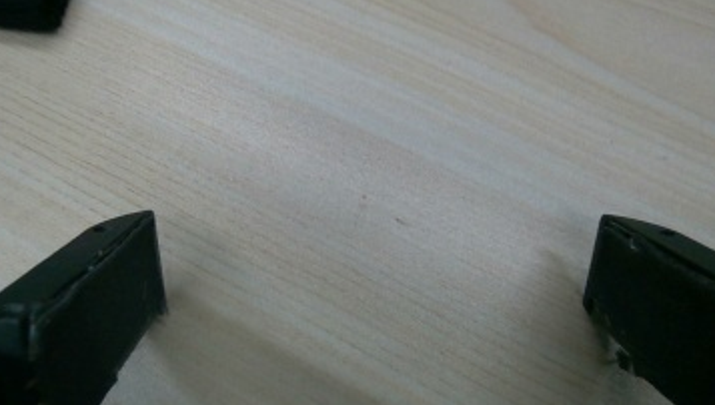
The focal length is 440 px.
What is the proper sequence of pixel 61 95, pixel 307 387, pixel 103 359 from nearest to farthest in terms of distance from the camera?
pixel 103 359, pixel 307 387, pixel 61 95

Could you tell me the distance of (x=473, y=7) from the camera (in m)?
0.131

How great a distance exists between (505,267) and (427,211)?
22 millimetres

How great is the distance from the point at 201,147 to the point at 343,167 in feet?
0.121

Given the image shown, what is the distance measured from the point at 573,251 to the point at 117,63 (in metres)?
0.130

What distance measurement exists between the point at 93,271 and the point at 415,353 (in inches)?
2.60

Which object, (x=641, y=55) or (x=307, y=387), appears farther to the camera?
(x=641, y=55)

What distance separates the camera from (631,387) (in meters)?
0.097

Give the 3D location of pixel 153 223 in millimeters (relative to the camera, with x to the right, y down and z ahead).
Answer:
(-38, 4, 79)

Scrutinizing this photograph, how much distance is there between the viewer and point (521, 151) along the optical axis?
115mm

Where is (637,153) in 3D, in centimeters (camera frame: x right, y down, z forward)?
(7.3, -1.3, 11.7)

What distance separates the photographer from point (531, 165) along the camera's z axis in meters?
0.114

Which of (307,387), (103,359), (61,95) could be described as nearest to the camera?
(103,359)

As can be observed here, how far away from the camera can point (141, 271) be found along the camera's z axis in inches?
2.95

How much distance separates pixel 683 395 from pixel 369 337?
0.179ft

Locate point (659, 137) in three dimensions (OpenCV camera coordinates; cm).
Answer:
(8.0, -1.7, 11.9)

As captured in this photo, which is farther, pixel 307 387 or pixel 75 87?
pixel 75 87

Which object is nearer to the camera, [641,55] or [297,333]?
[297,333]

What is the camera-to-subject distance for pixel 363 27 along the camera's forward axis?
0.126 m

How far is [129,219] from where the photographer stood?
0.249 ft

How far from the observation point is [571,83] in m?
0.123

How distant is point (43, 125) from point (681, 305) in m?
0.143

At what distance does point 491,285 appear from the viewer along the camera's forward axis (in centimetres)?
10.3
